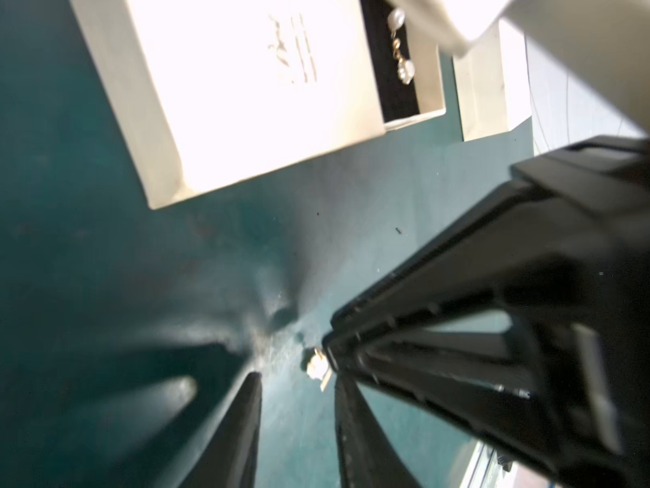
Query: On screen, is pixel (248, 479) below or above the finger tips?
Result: below
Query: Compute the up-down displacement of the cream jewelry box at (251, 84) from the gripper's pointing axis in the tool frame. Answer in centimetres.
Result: up: 8.9 centimeters
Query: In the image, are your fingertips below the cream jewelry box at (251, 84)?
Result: yes
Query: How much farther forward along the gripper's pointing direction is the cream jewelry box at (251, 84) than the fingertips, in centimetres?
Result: 1.0 centimeters
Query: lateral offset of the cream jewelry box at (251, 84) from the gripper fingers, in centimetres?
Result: left: 1.1 centimeters
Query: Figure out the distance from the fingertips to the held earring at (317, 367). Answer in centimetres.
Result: 2.7 centimeters
